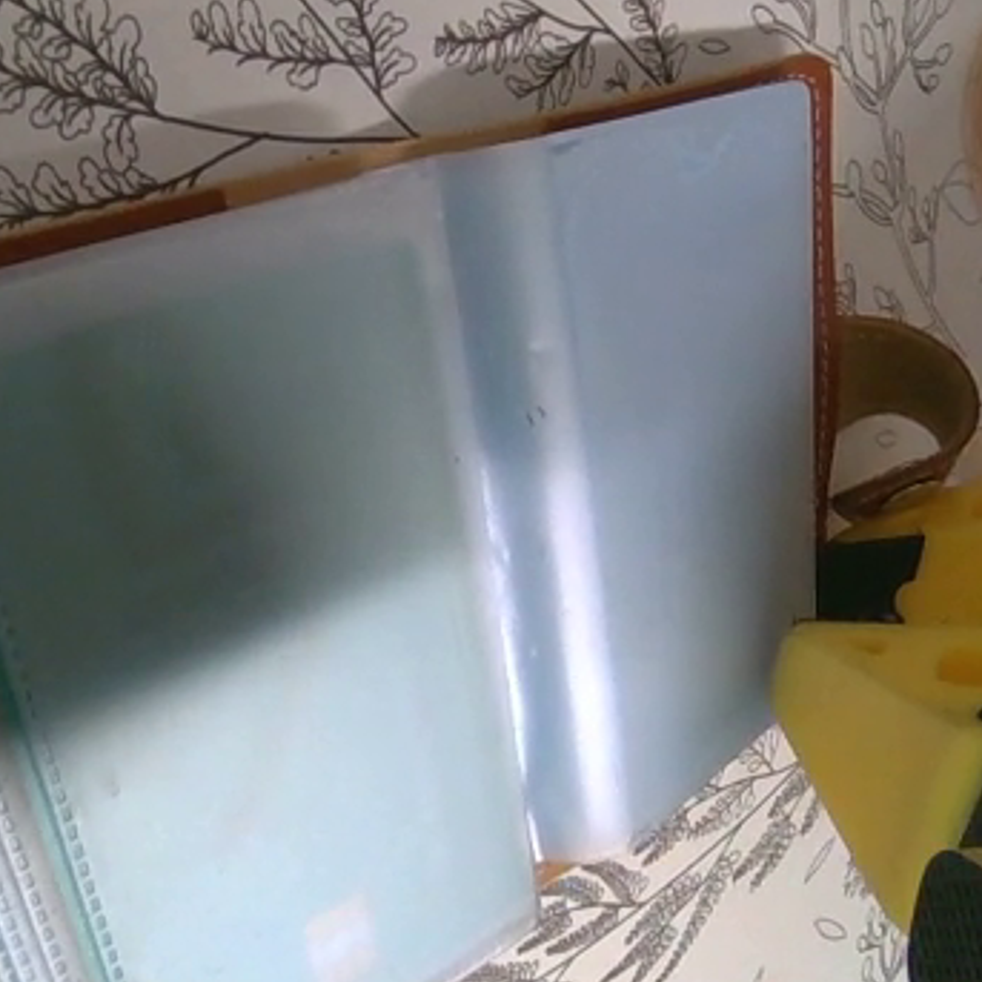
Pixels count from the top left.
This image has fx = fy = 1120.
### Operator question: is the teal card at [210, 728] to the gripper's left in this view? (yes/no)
Yes.

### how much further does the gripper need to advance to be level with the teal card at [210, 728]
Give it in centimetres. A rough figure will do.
~2 centimetres.

